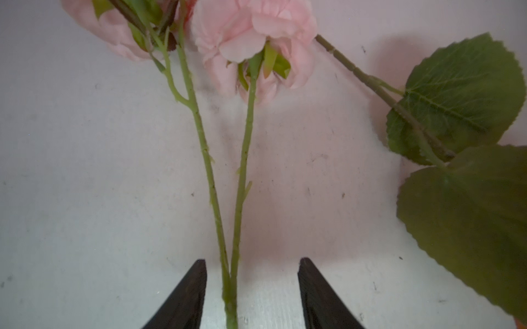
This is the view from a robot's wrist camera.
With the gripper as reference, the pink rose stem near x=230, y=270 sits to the left.
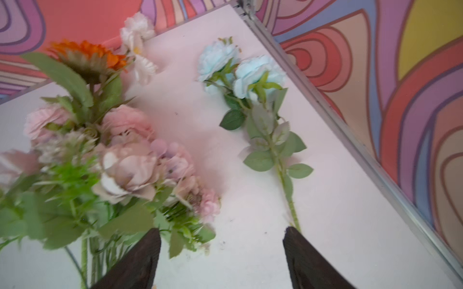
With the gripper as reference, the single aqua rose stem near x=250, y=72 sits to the right.
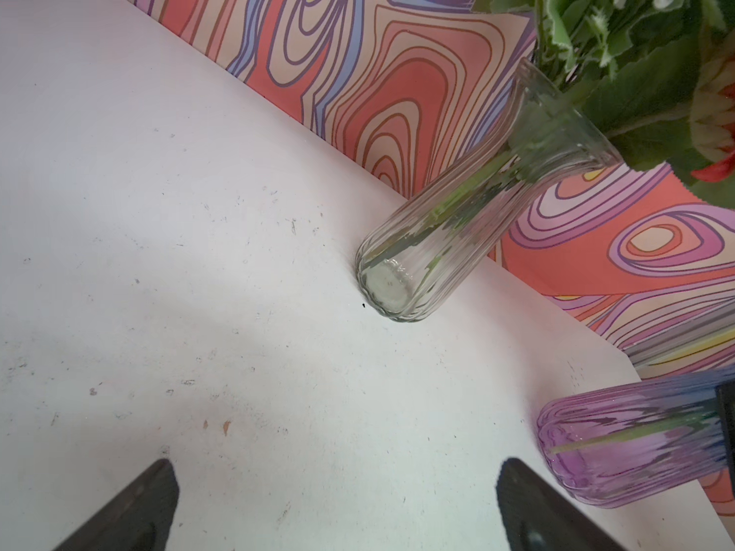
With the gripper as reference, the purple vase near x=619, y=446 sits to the right.
